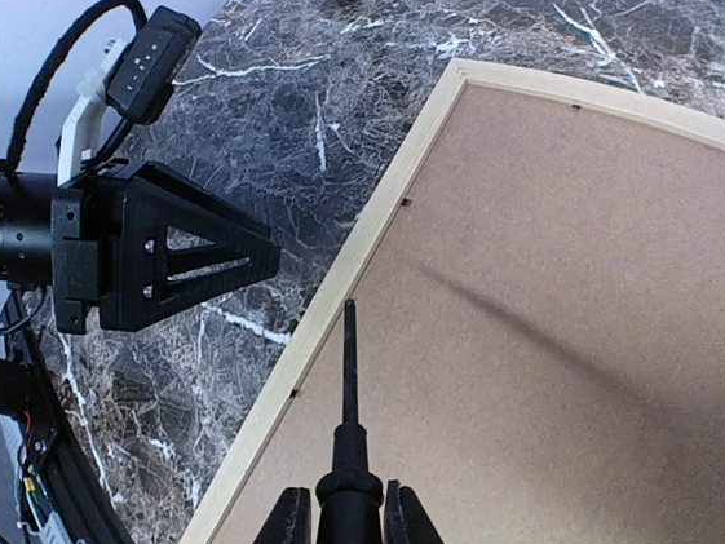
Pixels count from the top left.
Check: the point at (558, 162) nearer than 100 mm to camera?
(a) No
(b) Yes
a
How much distance separates the camera from the point at (335, 321)?
(a) 95 mm
(b) 242 mm
(c) 60 mm
(d) 152 mm
b
For the log: distance between the point at (688, 70) and the point at (335, 321)?
(a) 140 mm
(b) 69 mm
(c) 34 mm
(d) 286 mm
d
Roughly how far is the point at (592, 418) from the point at (505, 394) in the actual scene?
(a) 24 mm
(b) 42 mm
(c) 74 mm
b
In this picture, how far from the camera is the point at (688, 70)?
(a) 221 mm
(b) 137 mm
a
What's the z-distance of the point at (502, 407) from the camera?
(a) 327 mm
(b) 567 mm
(c) 189 mm
c
